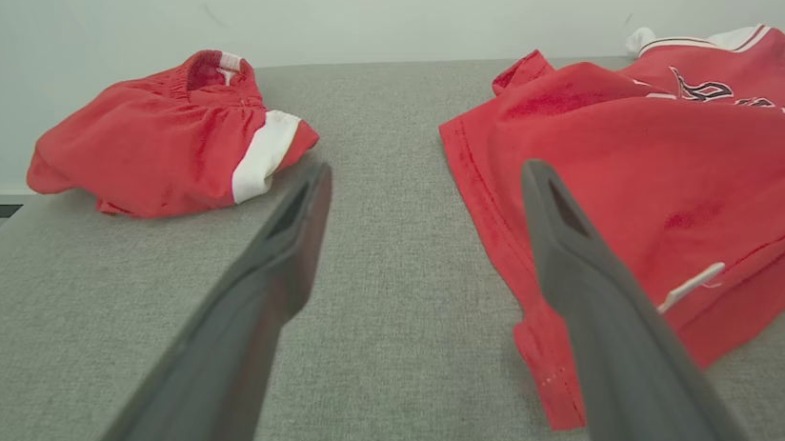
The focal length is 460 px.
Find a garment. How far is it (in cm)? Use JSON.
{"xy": [176, 146], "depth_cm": 27.2}
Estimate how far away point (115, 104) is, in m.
0.312
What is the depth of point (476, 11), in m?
0.635
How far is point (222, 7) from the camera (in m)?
0.632
